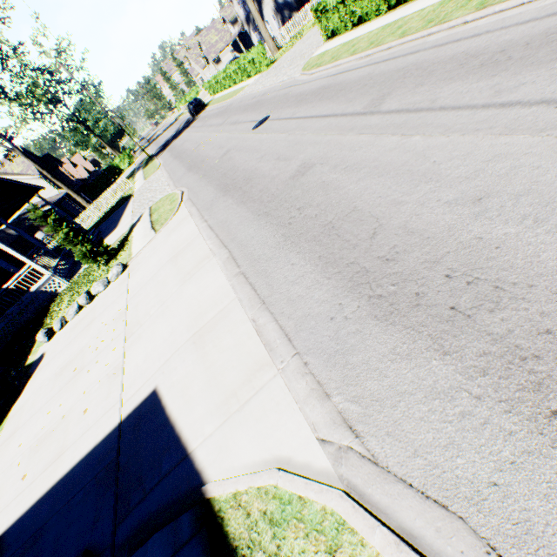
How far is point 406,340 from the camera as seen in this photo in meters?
3.13

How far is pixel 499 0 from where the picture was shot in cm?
688

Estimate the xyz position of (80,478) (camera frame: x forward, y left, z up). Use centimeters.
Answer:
(492, 350, -353)

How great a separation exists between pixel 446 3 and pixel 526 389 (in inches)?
476

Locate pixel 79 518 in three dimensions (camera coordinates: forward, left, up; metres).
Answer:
(4.34, 3.10, -3.74)

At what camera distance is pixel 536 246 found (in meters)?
2.97

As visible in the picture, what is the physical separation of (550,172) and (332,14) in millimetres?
17374

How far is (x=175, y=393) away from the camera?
187 inches

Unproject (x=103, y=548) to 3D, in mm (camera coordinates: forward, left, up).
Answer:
(3754, 2364, -3642)

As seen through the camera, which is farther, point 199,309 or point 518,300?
point 199,309

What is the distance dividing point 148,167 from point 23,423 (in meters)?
29.1

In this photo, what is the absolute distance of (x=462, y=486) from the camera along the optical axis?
2.19 m

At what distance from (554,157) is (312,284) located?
3506mm

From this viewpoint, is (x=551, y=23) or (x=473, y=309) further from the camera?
(x=551, y=23)

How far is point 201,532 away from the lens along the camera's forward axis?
120 inches

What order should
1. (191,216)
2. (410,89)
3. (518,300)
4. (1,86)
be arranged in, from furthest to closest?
1. (1,86)
2. (191,216)
3. (410,89)
4. (518,300)

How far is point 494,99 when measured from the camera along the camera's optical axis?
4836 mm

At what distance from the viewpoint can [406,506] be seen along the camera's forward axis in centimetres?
230

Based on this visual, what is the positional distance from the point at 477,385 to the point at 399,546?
1.45 meters

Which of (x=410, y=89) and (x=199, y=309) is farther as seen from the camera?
(x=410, y=89)

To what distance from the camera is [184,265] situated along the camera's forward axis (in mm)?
7945

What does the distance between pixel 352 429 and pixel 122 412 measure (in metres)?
4.70

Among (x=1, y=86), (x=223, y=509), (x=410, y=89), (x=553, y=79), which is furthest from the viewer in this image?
(x=1, y=86)
